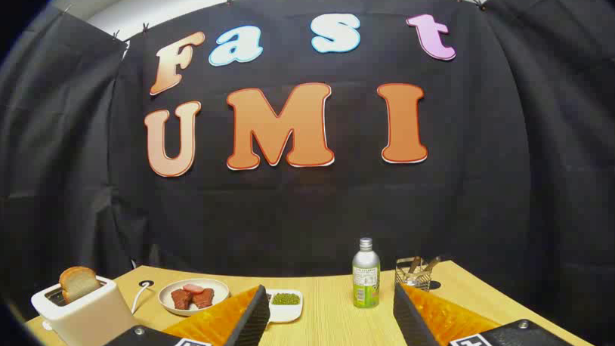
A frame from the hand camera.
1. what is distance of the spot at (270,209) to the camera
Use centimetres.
roughly 83.1 centimetres
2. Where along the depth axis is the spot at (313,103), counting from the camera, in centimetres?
roughly 80.4 centimetres
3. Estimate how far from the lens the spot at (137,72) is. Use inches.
roughly 36.1 inches
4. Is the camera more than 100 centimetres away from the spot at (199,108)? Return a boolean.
false
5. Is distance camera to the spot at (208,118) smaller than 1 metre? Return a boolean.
true
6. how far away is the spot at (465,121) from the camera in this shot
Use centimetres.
roughly 74.5 centimetres
